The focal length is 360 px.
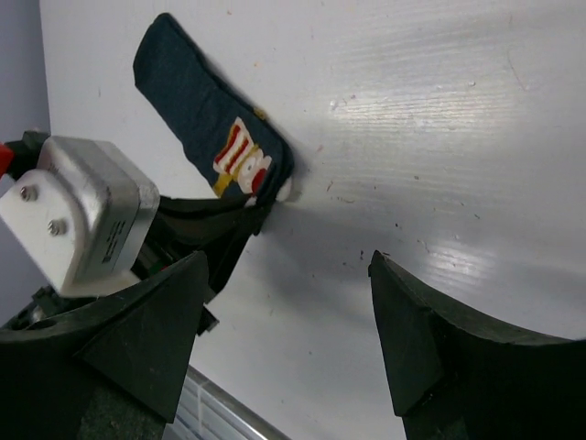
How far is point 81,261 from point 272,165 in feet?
0.537

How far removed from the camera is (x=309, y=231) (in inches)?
10.64

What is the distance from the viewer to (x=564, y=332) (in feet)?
0.564

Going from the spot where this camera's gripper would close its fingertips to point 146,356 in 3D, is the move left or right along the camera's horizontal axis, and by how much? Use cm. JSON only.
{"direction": "left", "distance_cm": 3.4}

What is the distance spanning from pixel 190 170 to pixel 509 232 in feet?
0.946

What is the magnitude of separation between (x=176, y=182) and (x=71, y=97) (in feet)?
1.040

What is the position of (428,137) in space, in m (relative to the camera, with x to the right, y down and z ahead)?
(0.073, -0.046, 0.204)

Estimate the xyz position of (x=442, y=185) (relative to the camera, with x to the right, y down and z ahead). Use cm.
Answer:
(8.0, -1.8, 20.2)

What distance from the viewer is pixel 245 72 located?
295 mm

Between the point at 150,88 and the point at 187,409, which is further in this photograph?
the point at 187,409

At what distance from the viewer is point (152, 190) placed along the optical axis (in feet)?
0.447

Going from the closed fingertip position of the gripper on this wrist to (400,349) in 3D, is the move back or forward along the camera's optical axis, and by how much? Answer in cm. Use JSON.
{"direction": "back", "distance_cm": 4.7}

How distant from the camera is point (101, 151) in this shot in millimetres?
135

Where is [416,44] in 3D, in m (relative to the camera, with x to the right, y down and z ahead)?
(0.066, -0.099, 0.203)

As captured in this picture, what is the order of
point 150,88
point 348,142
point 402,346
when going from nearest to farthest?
point 402,346, point 348,142, point 150,88

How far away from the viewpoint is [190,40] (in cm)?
33.8

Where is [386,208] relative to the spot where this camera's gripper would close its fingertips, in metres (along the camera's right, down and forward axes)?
(0.060, -0.025, 0.078)

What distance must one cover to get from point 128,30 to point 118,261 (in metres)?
0.380

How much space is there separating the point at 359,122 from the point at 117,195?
0.159m

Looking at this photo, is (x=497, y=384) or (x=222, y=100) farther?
(x=222, y=100)

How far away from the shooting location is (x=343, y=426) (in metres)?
0.270

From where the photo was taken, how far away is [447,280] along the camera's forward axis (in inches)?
8.14

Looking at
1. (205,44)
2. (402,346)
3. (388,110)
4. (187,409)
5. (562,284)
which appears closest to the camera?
(402,346)

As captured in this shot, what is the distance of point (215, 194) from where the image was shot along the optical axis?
34.1 centimetres

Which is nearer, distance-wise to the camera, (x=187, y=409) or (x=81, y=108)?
(x=187, y=409)

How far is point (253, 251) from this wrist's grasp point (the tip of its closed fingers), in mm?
170

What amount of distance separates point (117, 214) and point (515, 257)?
0.185 m
